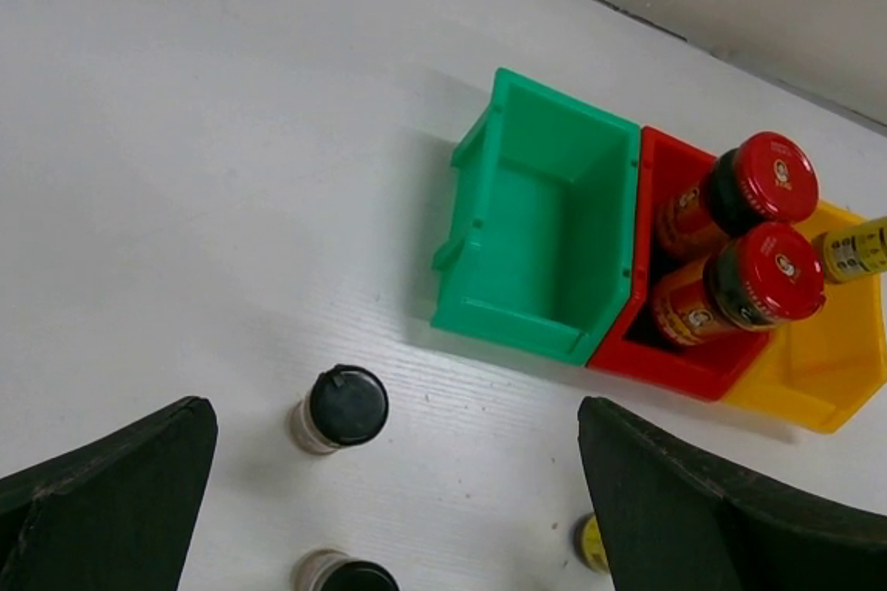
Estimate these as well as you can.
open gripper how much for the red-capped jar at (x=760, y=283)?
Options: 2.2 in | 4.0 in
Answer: 2.2 in
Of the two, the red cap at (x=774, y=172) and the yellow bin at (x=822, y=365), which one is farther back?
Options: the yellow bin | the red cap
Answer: the yellow bin
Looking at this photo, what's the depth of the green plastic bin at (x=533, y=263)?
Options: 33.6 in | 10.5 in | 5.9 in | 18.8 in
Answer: 18.8 in
